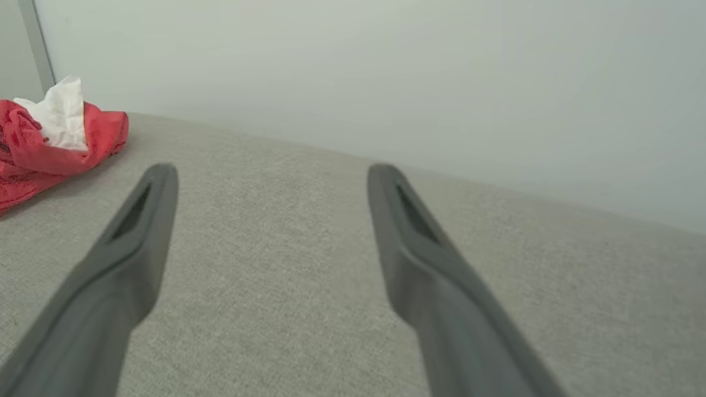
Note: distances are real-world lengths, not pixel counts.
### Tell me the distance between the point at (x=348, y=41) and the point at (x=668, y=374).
46.7 centimetres.

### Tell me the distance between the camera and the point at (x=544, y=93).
53.7 centimetres.

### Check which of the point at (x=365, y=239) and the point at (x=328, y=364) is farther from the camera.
The point at (x=365, y=239).

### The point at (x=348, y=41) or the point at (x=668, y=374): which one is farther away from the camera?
The point at (x=348, y=41).

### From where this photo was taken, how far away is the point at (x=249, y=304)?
28.9 centimetres.

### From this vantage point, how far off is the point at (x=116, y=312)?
7.3 centimetres.

